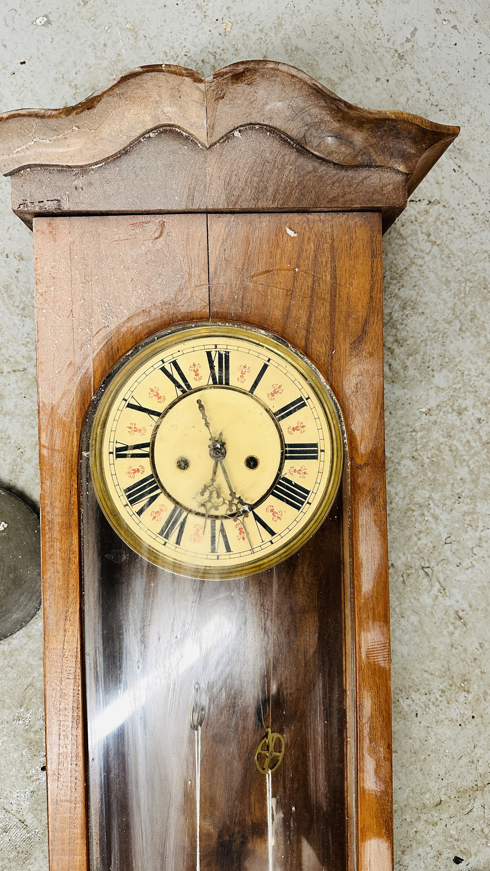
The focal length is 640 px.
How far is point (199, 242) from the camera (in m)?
0.469
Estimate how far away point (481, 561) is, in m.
0.609
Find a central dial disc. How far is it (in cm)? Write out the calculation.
Location: (216, 451)
Edges: (152, 469), (281, 434)
Size in the image = √((281 − 152)² + (469 − 434)²) = 134 px
True size ≈ 9.7 cm
Depth = focal length × true size ÷ size in the image = 640 × 9.7 ÷ 134 = 46.3 cm
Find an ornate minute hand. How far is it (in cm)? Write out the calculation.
Location: (220, 456)
Edges: (199, 399), (251, 549)
Size in the image = √((251 − 199)² + (549 − 399)²) = 159 px
True size ≈ 11.4 cm
Depth = focal length × true size ÷ size in the image = 640 × 11.4 ÷ 159 = 45.9 cm
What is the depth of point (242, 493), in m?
0.464
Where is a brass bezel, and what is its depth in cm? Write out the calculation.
Location: (162, 347)
Edges: (164, 330), (267, 569)
Size in the image = √((267 − 164)² + (569 − 330)²) = 260 px
True size ≈ 19.1 cm
Depth = focal length × true size ÷ size in the image = 640 × 19.1 ÷ 260 = 47.0 cm
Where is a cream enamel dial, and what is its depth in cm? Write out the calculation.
Location: (215, 450)
Edges: (179, 328), (252, 572)
Size in the image = √((252 − 179)² + (572 − 328)²) = 255 px
True size ≈ 18.5 cm
Depth = focal length × true size ÷ size in the image = 640 × 18.5 ÷ 255 = 46.4 cm
